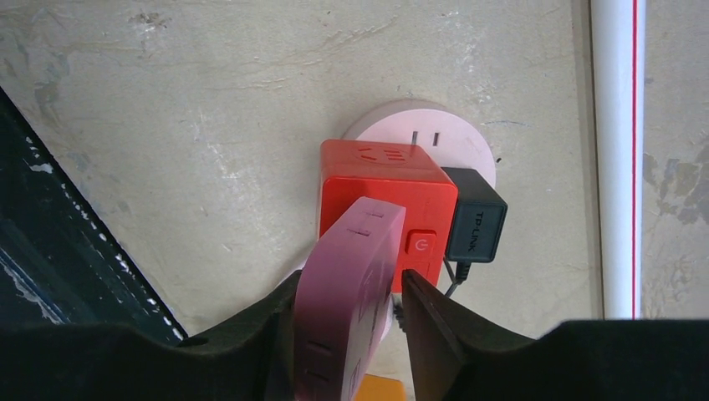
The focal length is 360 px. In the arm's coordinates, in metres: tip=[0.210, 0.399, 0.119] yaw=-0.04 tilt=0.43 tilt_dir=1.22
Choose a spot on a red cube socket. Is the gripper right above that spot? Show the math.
Red cube socket: at (385, 171)
Where the gripper would land: (356, 269)
Error right in the image ≈ 0.016 m
Error up in the image ≈ 0.034 m
Image right, in the arm's axes = (cos(yaw), sin(yaw)) = (cos(-0.04), sin(-0.04)) = (0.999, -0.040)
Image up, in the arm's axes = (-sin(yaw), cos(yaw)) = (0.040, 0.999)
Move = error right * image right + error up * image up = 0.016 * (0.999, -0.040) + 0.034 * (0.040, 0.999) = (0.017, 0.033) m
Goal = tip + move = (0.210, 0.399) + (0.017, 0.033) = (0.227, 0.432) m
Length of the move = sqrt(0.017^2 + 0.033^2) = 0.037 m
Lined up (within 0.02 m)? 0.037 >= 0.02, so no
